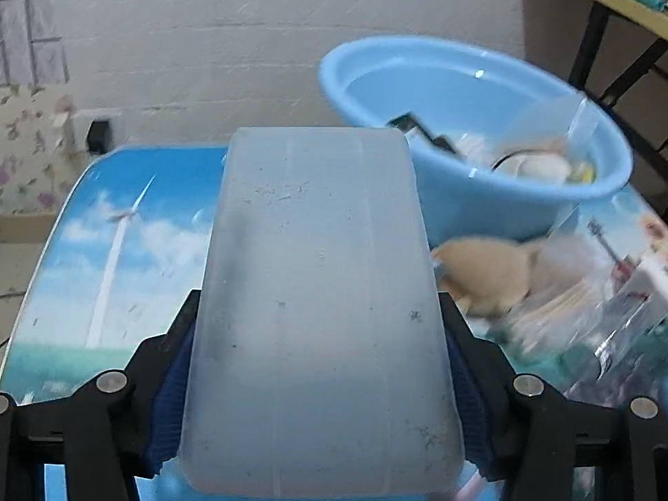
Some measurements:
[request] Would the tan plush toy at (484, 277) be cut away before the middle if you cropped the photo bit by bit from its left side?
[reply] no
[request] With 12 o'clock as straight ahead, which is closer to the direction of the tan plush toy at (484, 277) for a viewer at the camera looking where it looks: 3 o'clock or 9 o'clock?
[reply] 3 o'clock
